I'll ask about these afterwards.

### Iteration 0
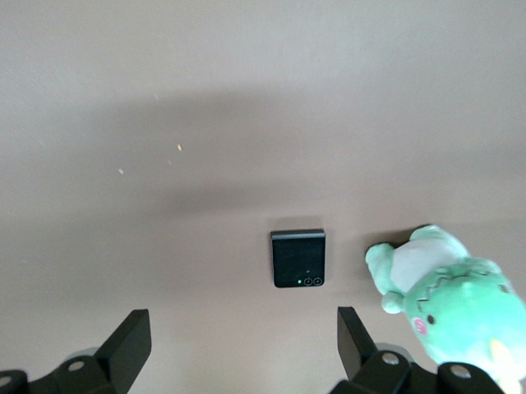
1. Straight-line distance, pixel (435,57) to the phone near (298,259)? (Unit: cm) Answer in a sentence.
distance from pixel (435,57) to the phone near (298,259) is roughly 28.6 cm
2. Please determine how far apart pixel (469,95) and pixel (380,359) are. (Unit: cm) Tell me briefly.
The 3D distance between pixel (469,95) and pixel (380,359) comes to 36.2 cm.

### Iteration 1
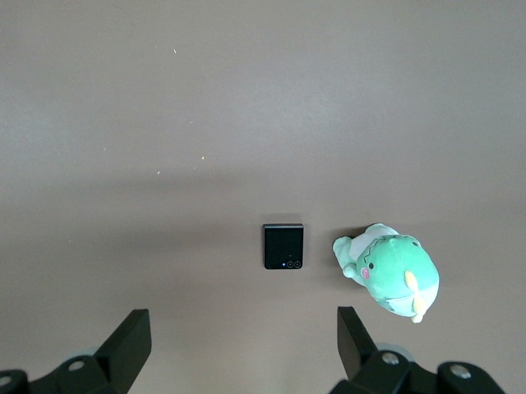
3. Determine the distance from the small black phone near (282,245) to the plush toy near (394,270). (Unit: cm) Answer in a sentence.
The distance of the small black phone near (282,245) from the plush toy near (394,270) is about 21.0 cm.
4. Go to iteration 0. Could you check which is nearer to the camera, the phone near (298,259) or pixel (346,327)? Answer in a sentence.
Checking the phone near (298,259) against pixel (346,327), the one with less depth is pixel (346,327).
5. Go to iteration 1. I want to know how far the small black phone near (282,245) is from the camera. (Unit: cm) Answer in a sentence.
The depth at the small black phone near (282,245) is 57.4 cm.
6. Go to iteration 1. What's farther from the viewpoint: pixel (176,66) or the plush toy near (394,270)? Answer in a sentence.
Comparing the plush toy near (394,270) and pixel (176,66), the more distant object is pixel (176,66).
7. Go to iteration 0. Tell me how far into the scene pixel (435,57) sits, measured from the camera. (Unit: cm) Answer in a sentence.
From where the picture was taken, pixel (435,57) is about 34.4 cm away.
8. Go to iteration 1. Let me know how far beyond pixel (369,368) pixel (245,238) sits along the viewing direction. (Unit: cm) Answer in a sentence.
Relative to the camera, pixel (245,238) is deeper than pixel (369,368) by 48.1 cm.
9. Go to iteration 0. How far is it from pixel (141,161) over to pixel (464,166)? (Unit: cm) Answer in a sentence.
The real-world distance between pixel (141,161) and pixel (464,166) is approximately 39.8 cm.
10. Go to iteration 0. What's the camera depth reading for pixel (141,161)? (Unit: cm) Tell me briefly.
Pixel (141,161) is at a depth of 39.2 cm.
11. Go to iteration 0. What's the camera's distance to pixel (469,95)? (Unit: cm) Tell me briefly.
Pixel (469,95) lies at roughly 35.7 cm from the camera.
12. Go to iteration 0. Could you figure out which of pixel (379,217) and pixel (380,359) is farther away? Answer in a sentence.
From the camera's viewpoint, the farther of pixel (379,217) and pixel (380,359) is pixel (379,217).
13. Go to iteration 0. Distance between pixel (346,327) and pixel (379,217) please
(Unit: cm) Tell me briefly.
The distance of pixel (346,327) from pixel (379,217) is about 30.9 cm.
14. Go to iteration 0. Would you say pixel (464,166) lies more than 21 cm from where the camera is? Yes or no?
yes
